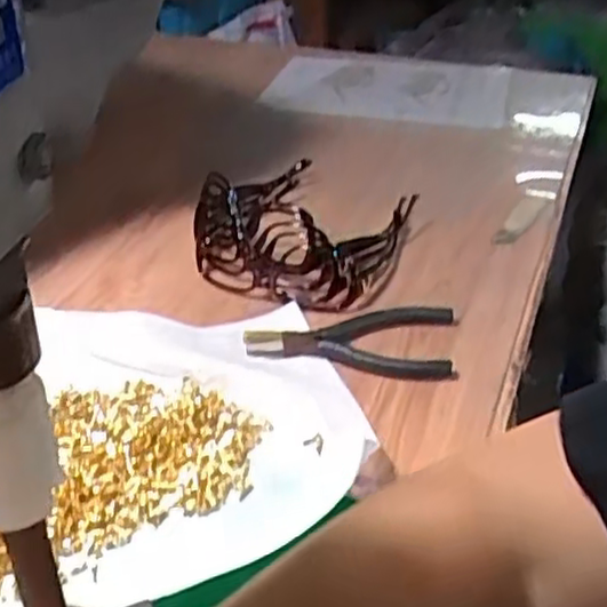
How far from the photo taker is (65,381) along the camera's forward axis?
1.727 feet

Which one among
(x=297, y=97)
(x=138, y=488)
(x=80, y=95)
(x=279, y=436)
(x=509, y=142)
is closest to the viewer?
(x=138, y=488)

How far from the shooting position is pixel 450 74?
1128 millimetres

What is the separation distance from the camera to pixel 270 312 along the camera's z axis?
2.018 feet

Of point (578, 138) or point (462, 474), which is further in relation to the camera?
point (578, 138)

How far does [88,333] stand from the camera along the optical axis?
54.8 cm

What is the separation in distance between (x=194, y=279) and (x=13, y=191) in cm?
46.5

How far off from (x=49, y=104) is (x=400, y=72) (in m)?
0.542

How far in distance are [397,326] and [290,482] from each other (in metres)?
0.177

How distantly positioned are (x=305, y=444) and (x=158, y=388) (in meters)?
0.107

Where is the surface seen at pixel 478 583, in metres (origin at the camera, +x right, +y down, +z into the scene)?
(0.059, 0.095, 0.276)

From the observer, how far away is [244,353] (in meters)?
0.570

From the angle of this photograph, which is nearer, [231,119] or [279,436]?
[279,436]

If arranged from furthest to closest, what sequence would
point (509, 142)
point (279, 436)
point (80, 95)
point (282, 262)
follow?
point (509, 142) > point (80, 95) > point (282, 262) > point (279, 436)

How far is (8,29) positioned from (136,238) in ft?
1.758

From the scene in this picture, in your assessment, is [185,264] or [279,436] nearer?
[279,436]

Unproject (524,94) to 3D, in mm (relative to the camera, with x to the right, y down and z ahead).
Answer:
(277, -262, 1057)

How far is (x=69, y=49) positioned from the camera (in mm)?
678

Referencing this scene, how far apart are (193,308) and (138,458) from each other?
0.194 metres

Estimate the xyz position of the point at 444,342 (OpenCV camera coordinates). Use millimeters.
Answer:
(103, 29, 605)

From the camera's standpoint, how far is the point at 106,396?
51.5 centimetres

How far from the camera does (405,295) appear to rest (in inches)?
25.42

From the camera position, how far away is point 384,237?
0.713 metres
